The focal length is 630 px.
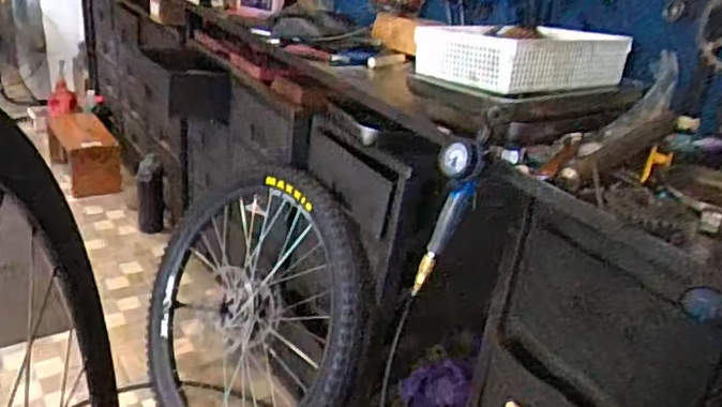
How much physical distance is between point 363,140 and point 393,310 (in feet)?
1.15

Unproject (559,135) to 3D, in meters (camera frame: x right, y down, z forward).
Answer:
(0.332, -0.114, 1.051)

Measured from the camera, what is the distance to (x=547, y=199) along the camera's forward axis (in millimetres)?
916

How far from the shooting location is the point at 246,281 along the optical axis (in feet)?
4.67

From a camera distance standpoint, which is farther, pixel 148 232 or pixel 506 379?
pixel 148 232

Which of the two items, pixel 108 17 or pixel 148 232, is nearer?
pixel 148 232

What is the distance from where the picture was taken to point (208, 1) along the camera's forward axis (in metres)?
1.90

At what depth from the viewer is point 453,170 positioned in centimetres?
94.3

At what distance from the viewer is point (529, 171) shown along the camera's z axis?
37.39 inches

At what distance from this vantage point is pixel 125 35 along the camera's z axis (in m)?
2.50

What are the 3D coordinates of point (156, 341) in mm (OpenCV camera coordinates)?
(-515, 347, 1587)

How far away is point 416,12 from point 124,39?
1444 millimetres

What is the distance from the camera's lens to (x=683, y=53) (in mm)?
1101

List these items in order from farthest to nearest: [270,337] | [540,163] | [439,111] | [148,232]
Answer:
[148,232], [270,337], [439,111], [540,163]

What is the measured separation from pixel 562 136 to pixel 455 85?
0.20 meters

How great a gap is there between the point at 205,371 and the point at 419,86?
1007 mm

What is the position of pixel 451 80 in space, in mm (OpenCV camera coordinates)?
(154, -208, 1070)

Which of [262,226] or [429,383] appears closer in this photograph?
[429,383]

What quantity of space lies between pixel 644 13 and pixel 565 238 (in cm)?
53.4

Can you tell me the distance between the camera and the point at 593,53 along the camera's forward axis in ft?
3.44

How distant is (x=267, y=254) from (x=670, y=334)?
94.6cm

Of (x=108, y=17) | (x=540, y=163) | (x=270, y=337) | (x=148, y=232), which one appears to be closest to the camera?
(x=540, y=163)

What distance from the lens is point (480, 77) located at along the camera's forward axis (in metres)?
1.02
